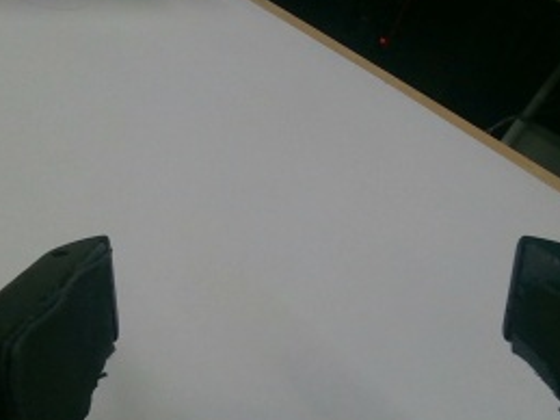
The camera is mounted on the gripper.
distance from camera to point <35, 208>? Answer in a sentence.

It's roughly 19.1 cm from the lens.

In three-dimensional space, how far apart are point <169, 16> and point <221, 137>? Tell me briefly.

roughly 18.8 cm

Along the viewing direction, how far away is point <221, 137>? Answer in a sentence.

It's 28.3 cm away.

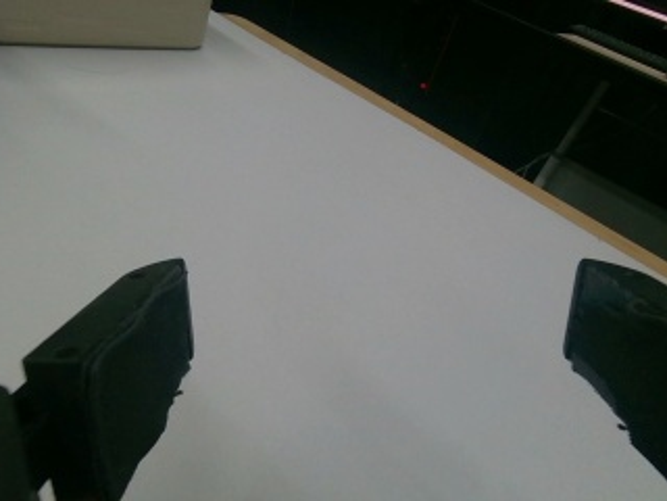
distance from camera to point <588, 399>? Answer in a sentence.

It's roughly 22.9 cm from the lens.

In three-dimensional space, how far apart are point <588, 399> and point <17, 170>? Tell me briefly.

roughly 31.6 cm

Along the viewing direction, how far away is point <274, 406>? Answer in a sentence.

It's 17.4 cm away.

